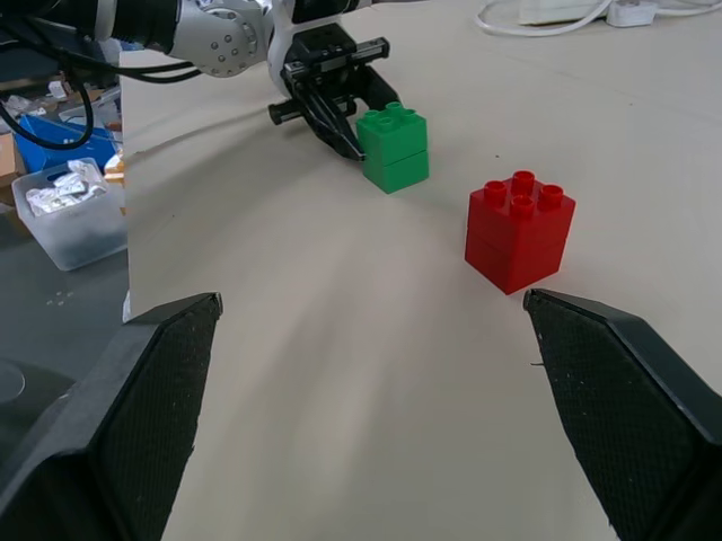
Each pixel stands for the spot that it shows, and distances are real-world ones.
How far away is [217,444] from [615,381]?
0.13 meters

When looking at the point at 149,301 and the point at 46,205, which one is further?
the point at 46,205

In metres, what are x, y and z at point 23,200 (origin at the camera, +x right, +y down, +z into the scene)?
(-1.061, -0.218, 1.414)

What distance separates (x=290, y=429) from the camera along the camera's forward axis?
0.15 meters

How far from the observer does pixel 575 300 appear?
3.50 inches

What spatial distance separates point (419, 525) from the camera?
123 mm

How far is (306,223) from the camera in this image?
0.834 feet

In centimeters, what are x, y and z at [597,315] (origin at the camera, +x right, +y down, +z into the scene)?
(4.3, 0.8, 7.8)

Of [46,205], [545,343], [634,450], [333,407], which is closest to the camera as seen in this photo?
[634,450]

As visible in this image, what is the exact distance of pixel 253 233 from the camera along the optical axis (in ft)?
0.83

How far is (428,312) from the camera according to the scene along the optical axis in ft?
0.62

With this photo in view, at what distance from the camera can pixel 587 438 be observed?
0.08 metres

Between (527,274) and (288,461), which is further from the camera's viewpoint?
(527,274)

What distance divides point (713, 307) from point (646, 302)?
0.02 metres

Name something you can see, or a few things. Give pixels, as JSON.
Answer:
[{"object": "clear bin", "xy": [64, 206]}]

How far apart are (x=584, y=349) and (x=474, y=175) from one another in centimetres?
21.4

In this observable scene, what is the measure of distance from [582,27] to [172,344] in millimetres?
603

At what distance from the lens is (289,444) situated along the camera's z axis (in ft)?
0.49
